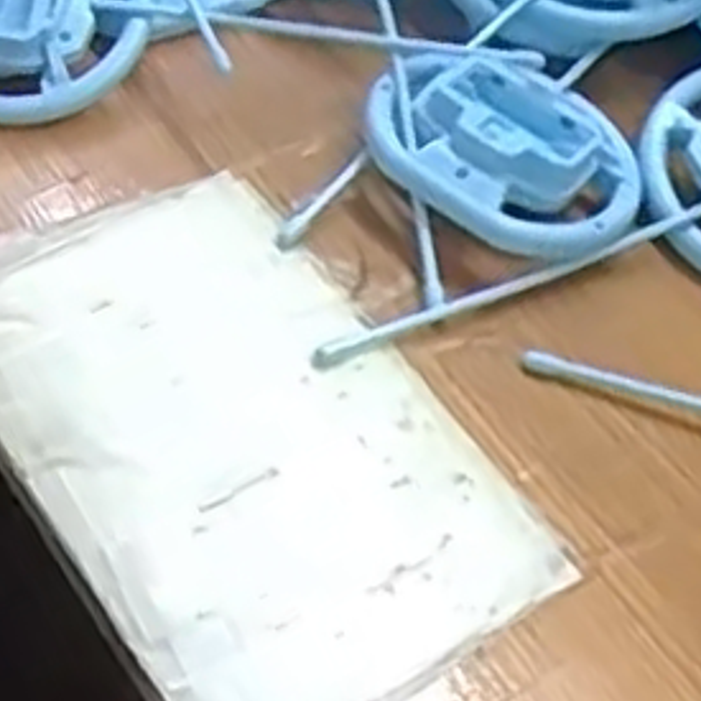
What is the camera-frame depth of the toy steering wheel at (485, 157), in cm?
54.2
